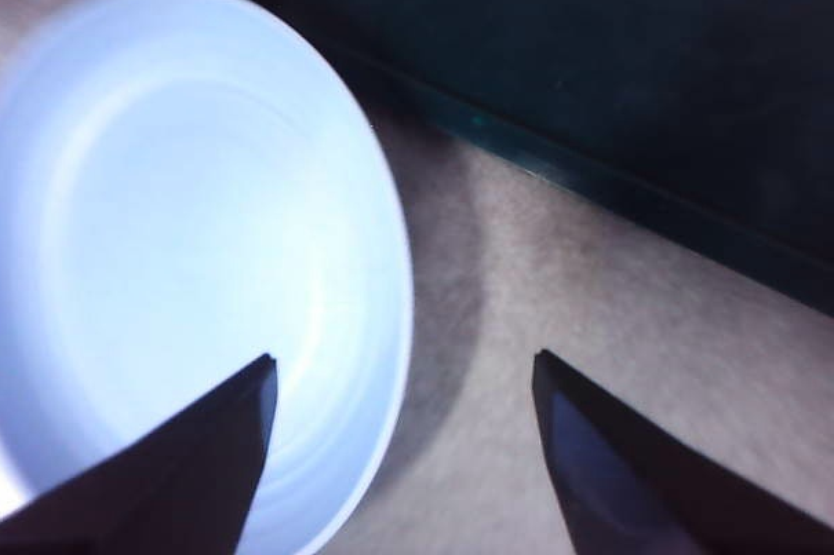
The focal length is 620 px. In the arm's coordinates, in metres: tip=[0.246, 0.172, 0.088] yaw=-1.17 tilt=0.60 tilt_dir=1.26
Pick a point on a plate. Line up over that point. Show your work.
Plate: pixel (160, 240)
Spot straight below the gripper: (508, 328)
Offset right in the picture ≈ -0.134 m
Offset up in the picture ≈ 0.022 m
Picture right, in the arm's axes = (cos(yaw), sin(yaw)) = (cos(-1.17), sin(-1.17)) = (0.390, -0.921)
Picture up, in the arm's axes = (-sin(yaw), cos(yaw)) = (0.921, 0.390)
Move = offset right * picture right + offset up * picture up = -0.134 * (0.390, -0.921) + 0.022 * (0.921, 0.390) = (-0.032, 0.132) m
New position = tip + move = (0.246, 0.172) + (-0.032, 0.132) = (0.214, 0.304) m
Distance to move = sqrt((-0.032)^2 + 0.132^2) = 0.136 m
Lined up to begin with (within 0.02 m)? 0.136 >= 0.02, so no
